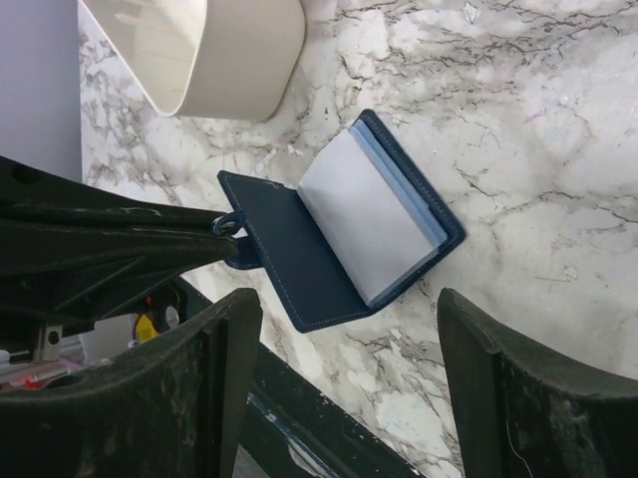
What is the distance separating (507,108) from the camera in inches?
8.13

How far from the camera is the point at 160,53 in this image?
0.368m

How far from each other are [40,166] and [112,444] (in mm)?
767

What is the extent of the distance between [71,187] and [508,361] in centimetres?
17.0

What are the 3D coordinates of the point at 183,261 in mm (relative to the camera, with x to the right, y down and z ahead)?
(-59, 10, 200)

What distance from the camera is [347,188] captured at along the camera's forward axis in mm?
282

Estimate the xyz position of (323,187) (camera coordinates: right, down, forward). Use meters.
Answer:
(0.004, -0.035, 0.297)

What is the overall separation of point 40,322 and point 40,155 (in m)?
0.607

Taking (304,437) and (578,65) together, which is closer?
(578,65)

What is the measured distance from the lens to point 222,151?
40.1 cm

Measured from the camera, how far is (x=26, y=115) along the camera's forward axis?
0.672 m

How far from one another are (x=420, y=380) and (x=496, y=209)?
12.0 centimetres

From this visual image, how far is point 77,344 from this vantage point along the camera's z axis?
2.690 ft

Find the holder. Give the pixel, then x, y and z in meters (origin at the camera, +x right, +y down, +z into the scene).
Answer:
(366, 209), at (0.031, -0.019, 0.271)

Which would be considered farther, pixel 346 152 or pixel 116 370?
pixel 346 152

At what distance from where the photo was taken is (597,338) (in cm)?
18.8

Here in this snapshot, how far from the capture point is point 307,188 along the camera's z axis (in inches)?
12.03

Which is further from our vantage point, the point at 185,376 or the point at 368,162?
the point at 368,162
